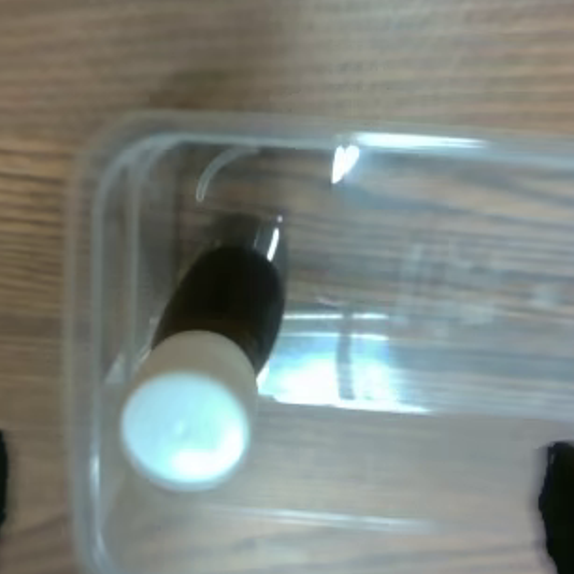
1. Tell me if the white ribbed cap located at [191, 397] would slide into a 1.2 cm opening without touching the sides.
no
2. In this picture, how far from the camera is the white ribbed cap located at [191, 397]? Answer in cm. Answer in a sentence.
The estimated depth of the white ribbed cap located at [191, 397] from the camera is 12.7 cm.
